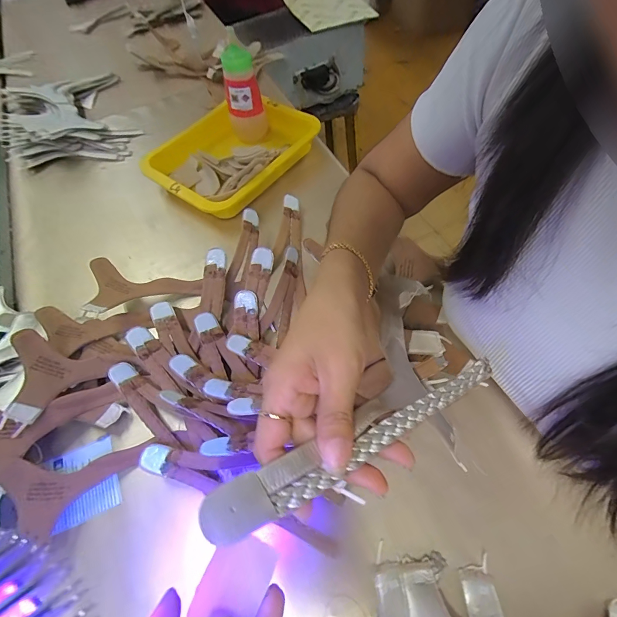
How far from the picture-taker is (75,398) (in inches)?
14.85

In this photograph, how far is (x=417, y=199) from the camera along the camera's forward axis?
1.239 ft

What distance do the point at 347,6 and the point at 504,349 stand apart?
1014 mm

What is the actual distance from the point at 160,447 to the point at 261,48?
86.1 centimetres

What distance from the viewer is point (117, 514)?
350 mm

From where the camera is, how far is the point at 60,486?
1.118 feet

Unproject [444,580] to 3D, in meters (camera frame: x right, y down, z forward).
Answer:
(0.117, 0.236, 0.307)

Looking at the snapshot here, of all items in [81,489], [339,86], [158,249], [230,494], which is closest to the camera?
[230,494]

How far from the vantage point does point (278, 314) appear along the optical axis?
0.44 meters

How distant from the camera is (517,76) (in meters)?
0.21

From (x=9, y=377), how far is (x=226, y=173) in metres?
0.39

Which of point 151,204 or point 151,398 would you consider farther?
point 151,204

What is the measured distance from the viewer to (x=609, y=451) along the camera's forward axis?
0.691 feet

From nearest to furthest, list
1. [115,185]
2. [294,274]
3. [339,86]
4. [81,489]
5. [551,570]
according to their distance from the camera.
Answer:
1. [551,570]
2. [81,489]
3. [294,274]
4. [115,185]
5. [339,86]

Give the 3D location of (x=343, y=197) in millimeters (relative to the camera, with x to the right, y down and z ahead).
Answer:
(36, -114, 366)

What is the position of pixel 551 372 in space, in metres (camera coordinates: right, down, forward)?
(0.159, 0.042, 0.233)

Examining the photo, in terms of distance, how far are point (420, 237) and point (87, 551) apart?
23.98 inches

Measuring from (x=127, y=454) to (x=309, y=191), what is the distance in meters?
0.45

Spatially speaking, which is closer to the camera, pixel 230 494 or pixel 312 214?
pixel 230 494

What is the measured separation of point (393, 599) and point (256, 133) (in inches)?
26.97

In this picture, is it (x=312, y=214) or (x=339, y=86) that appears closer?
(x=312, y=214)

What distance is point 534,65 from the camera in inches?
7.82

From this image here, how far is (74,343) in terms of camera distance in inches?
16.23
